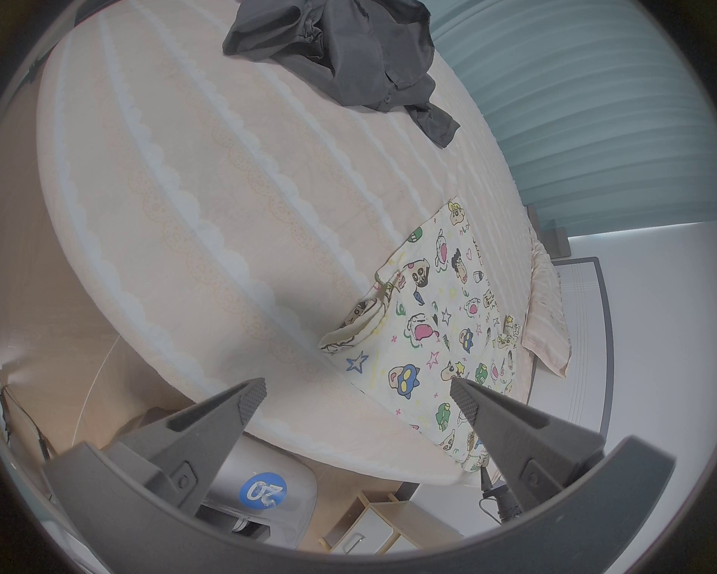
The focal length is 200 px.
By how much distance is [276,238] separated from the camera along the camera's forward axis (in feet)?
0.488

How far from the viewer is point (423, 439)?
0.237 meters

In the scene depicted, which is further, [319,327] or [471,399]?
[319,327]

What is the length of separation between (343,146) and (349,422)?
0.296 meters

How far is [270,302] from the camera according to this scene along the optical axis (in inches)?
5.64

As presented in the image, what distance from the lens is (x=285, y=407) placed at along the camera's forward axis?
143mm

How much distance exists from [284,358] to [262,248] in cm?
8.8

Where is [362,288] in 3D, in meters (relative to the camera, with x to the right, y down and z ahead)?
(0.004, 0.002, 0.195)

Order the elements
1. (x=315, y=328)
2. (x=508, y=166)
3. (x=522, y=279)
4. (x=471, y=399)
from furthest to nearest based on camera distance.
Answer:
(x=508, y=166) > (x=522, y=279) > (x=315, y=328) > (x=471, y=399)

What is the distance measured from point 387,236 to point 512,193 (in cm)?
97.7

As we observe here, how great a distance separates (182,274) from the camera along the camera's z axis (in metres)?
0.107

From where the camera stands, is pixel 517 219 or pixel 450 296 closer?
pixel 450 296

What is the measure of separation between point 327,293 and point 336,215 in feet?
0.251

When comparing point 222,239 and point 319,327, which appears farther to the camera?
point 319,327

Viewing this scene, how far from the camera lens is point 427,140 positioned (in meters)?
0.304

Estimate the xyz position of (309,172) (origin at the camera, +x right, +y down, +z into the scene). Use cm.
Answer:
(-4.7, -10.9, 16.9)

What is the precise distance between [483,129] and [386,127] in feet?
2.673

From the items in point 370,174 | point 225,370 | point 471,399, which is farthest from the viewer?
point 370,174

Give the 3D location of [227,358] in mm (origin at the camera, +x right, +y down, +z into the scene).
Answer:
(-95, 52, 122)

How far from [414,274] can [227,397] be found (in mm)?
221

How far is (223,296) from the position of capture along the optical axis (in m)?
0.124

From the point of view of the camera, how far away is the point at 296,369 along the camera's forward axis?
150 millimetres

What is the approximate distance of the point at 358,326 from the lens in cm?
16.2
